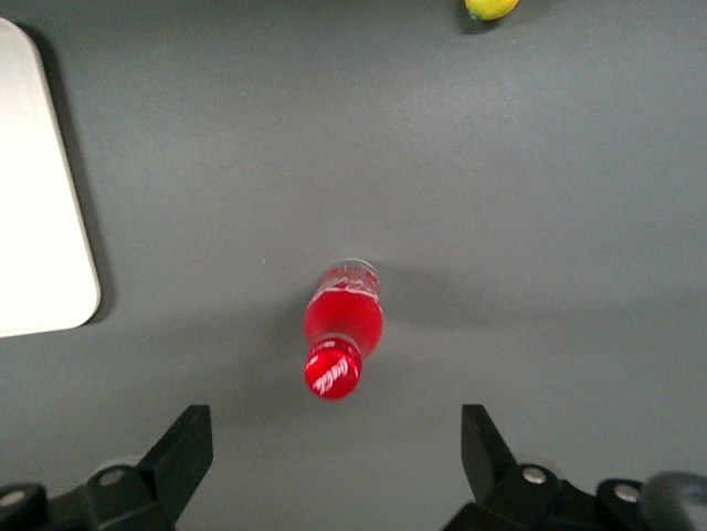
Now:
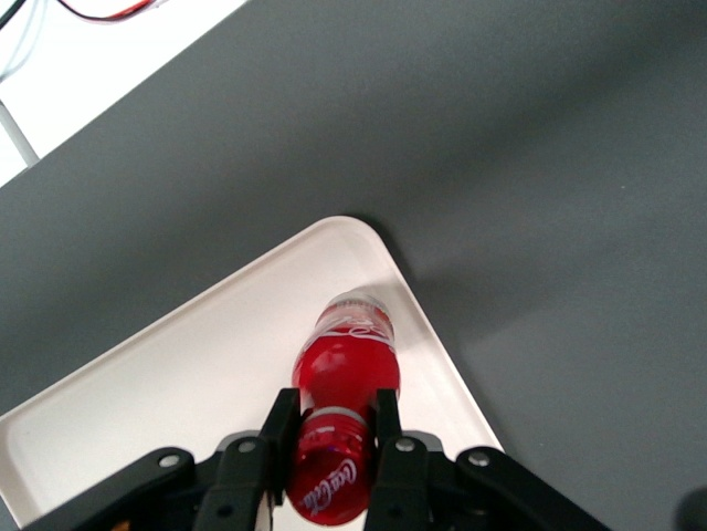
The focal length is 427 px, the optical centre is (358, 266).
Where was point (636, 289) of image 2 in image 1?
[217, 177]
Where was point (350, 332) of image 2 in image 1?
out of view
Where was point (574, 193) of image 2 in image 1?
[196, 83]
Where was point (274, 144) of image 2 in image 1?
out of view
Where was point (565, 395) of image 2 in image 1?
[141, 238]
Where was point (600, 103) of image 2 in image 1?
[237, 18]
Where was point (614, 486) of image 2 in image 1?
[156, 318]
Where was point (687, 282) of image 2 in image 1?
[254, 186]
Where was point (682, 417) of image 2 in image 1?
[218, 285]
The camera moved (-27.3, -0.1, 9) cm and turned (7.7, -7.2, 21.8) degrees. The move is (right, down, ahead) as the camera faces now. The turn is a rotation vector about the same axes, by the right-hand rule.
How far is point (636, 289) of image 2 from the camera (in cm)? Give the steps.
In image 1: (217, 177)
Lens distortion: small
With the camera's turn undone = (217, 177) rotated by (-7.7, 7.2, -21.8) degrees = (263, 282)
Shift in x = 263 - 636 = -373 px
Pixels from centre = 263 - 358 = -95 px
Depth = (focal length × move right - pixels from centre × move ahead) / shift = (427 × (-27.3) - (-95) × 9) / (-373) = (-11657.1 - (-855)) / (-373) = -10802.1 / (-373) = 29.0 cm
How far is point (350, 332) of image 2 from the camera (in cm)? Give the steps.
In image 1: out of view, so can't triangulate
Estimated depth ≈ 17.9 cm
